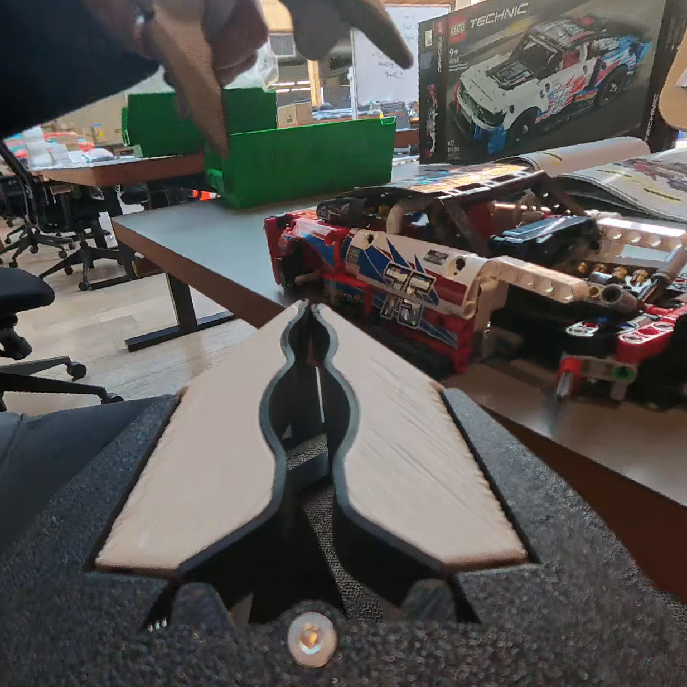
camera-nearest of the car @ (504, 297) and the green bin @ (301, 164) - the car
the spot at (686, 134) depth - 29.4 inches
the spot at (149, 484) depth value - 2.9 inches
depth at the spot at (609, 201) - 17.6 inches
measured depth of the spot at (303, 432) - 40.9 inches
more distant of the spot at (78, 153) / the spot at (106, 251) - the spot at (78, 153)
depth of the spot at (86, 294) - 106.8 inches
